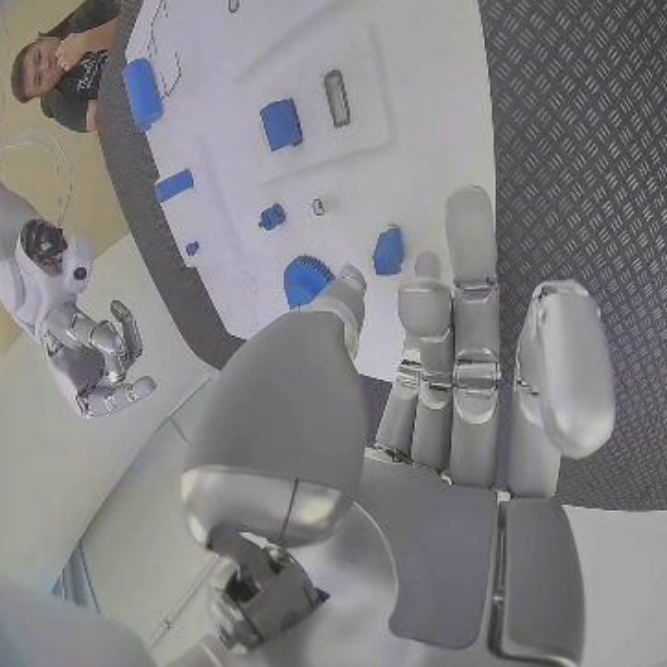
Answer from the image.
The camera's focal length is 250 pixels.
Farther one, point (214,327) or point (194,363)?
point (194,363)
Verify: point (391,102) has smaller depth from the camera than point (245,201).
yep
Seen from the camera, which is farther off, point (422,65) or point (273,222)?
point (273,222)
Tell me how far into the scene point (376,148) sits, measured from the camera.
about 11.9 cm
